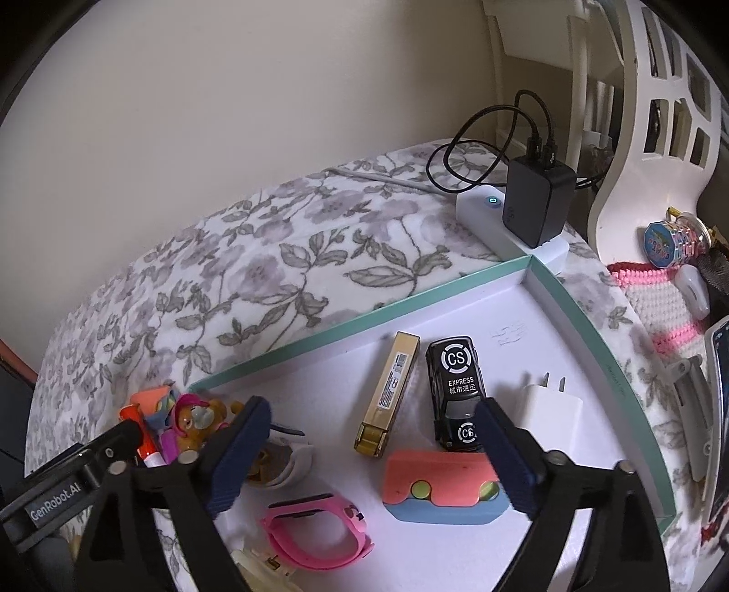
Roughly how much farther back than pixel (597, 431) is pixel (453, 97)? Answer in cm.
about 21.1cm
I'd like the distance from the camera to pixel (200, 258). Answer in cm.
about 33.3cm
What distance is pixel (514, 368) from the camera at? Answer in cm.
about 16.8cm
